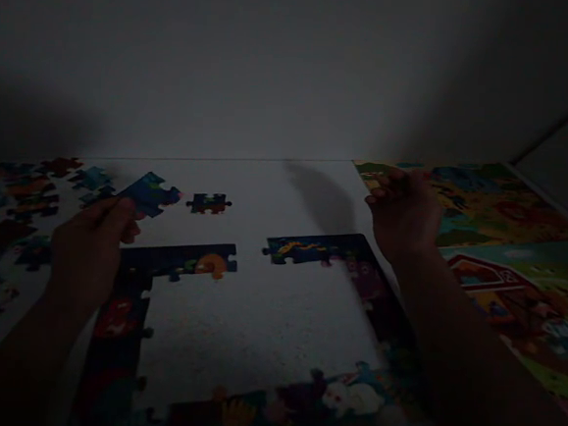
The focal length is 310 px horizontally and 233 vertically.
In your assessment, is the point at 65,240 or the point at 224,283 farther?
the point at 224,283

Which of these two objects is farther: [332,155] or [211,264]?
[332,155]

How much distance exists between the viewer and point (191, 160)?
499 millimetres

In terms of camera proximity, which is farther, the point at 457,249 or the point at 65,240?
the point at 457,249

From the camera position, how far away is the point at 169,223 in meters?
0.398

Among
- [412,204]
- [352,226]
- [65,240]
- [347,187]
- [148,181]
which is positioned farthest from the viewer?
[347,187]

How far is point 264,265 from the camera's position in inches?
14.85

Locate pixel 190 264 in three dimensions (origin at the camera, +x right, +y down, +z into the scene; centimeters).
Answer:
(-10.9, 7.6, 36.4)

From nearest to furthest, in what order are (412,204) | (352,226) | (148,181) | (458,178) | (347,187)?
(148,181) < (412,204) < (352,226) < (347,187) < (458,178)

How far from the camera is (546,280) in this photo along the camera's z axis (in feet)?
1.390

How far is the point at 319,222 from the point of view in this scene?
1.413 ft

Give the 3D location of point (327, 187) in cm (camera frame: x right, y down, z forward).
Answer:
(6.8, -5.6, 48.9)

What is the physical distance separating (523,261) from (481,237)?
6.1 centimetres

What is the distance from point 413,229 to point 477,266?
166 mm

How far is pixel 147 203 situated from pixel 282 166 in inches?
10.66

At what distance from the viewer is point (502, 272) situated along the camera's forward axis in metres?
0.422

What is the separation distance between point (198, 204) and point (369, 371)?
12.20 inches

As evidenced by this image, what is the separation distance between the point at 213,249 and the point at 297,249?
0.341 feet

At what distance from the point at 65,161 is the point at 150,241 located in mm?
245

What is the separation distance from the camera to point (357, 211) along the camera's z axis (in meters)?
0.457

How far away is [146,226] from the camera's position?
0.385 metres

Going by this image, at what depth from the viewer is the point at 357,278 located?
38.3 cm

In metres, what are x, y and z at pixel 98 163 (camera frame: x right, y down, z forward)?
(-0.293, -0.104, 0.465)
